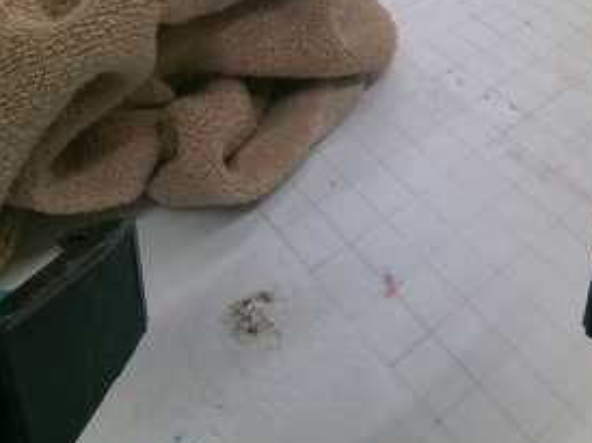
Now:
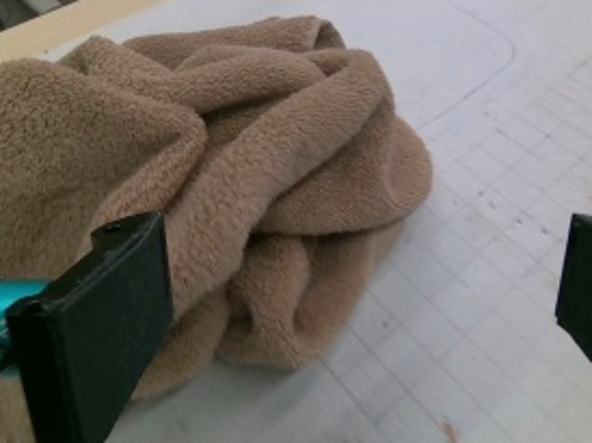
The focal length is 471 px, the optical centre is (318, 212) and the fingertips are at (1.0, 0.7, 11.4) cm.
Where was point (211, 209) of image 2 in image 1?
out of view
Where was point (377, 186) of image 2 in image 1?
[325, 26]
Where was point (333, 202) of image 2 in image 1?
[277, 39]
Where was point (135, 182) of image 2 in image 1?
out of view
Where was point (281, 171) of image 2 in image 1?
out of view
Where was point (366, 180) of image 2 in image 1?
[314, 20]
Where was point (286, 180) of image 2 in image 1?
out of view
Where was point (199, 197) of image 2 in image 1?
out of view
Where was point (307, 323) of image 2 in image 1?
[245, 164]
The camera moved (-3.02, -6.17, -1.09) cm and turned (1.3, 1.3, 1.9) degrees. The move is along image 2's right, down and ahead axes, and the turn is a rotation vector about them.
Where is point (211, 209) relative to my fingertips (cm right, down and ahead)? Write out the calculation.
Match in image 1: out of view, so can't triangulate
Depth by eye ~ 15.9 cm
Right of the camera = (x - centre x) * depth / focal length = (211 - 318) * 15.9 / 471 = -3.6 cm
Down from the camera = (y - centre y) * depth / focal length = (209 - 212) * 15.9 / 471 = -0.1 cm
From the fingertips = (right, down, depth) - fingertips = (-3.6, -0.1, 15.9) - (1.0, 0.7, 11.4) = (-4.6, -0.8, 4.5) cm
If I closed now, would that point be between the fingertips? no
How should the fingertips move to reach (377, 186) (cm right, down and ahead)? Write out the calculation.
Match in image 1: (325, 26)
Lens distortion: small
With the camera's turn undone = (325, 26) rotated by (-1.3, -1.3, -1.9) degrees = (308, 38)
Disparity in y = 38 - 186 = -148 px
Pixels from centre = 38 - 212 = -174 px
Depth = (focal length * move down - pixels from centre * move ahead) / disparity = (471 * (-6.17) - (-174) * (-1.09)) / (-148) = (-2906.07 - 189.66) / (-148) = -3095.73 / (-148) = 20.9 cm
Right of the camera = (x - centre x) * depth / focal length = (377 - 318) * 20.9 / 471 = 2.6 cm
Down from the camera = (y - centre y) * depth / focal length = (186 - 212) * 20.9 / 471 = -1.2 cm
From the fingertips = (right, down, depth) - fingertips = (2.6, -1.2, 20.9) - (1.0, 0.7, 11.4) = (1.6, -1.9, 9.5) cm
If I closed now, would that point be between the fingertips? no
